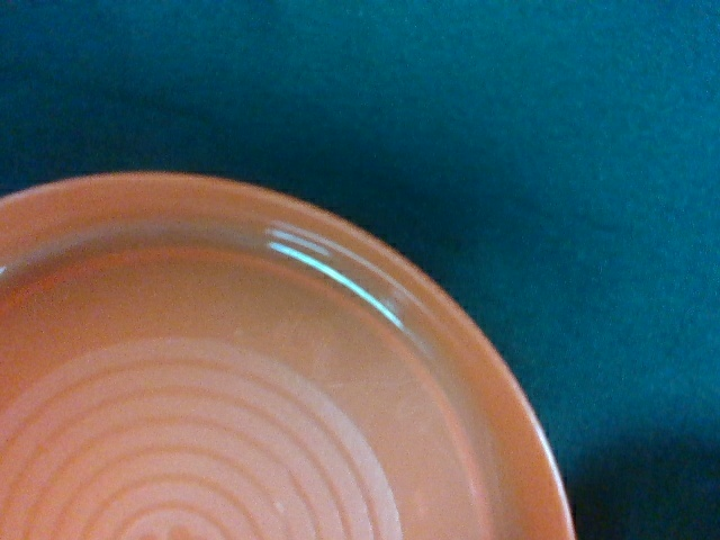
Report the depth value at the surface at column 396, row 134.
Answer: The camera's distance to the surface at column 396, row 134 comes out to 7 inches.
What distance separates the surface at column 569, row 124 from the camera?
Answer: The surface at column 569, row 124 appears at a camera distance of 7 inches.
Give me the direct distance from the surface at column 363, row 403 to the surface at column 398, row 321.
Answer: The direct distance between the surface at column 363, row 403 and the surface at column 398, row 321 works out to 1 inch.
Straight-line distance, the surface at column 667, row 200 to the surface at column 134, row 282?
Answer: Measured in 3D, the distance from the surface at column 667, row 200 to the surface at column 134, row 282 is 5 inches.
